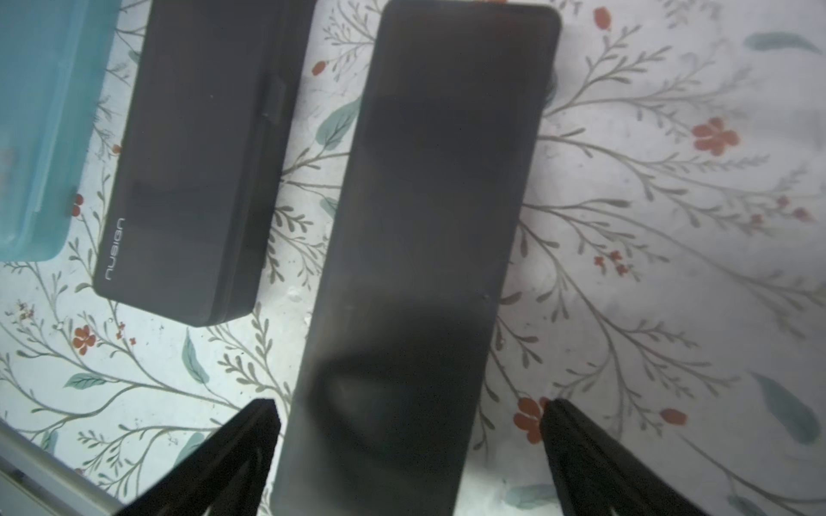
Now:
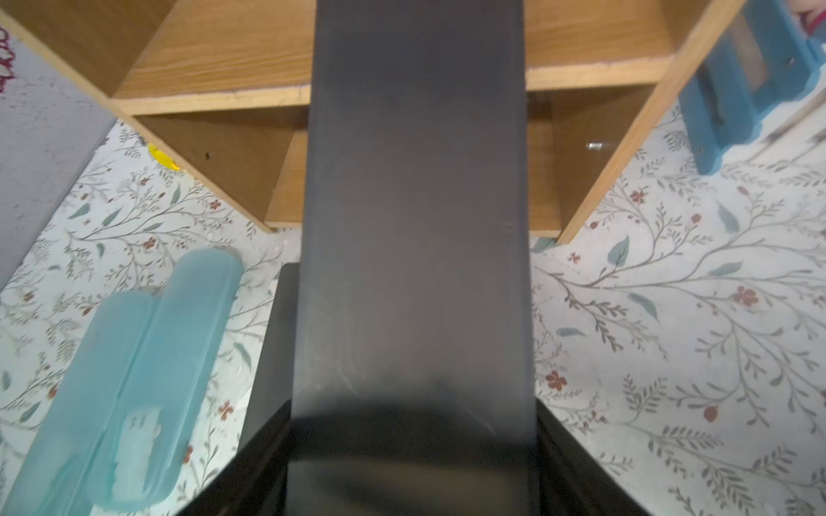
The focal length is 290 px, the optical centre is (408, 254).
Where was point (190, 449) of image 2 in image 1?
[82, 200]
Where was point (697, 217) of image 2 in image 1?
out of view
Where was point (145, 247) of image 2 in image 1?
out of view
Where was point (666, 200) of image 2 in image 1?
out of view
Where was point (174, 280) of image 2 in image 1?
out of view
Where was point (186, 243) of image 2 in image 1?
out of view
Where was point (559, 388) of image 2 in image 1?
[717, 153]
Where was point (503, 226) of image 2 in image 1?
moved
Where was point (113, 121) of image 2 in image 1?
out of view
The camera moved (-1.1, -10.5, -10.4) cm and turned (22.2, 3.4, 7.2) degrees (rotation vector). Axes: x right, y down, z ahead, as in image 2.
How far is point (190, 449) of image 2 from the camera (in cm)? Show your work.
Match in image 1: (82, 200)
Lens distortion: small, but non-square pixels can throw off triangulation
Depth by eye: about 26.5 cm
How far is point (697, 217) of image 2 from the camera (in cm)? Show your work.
Match in image 1: out of view, so can't triangulate
Depth by eye: about 26.5 cm
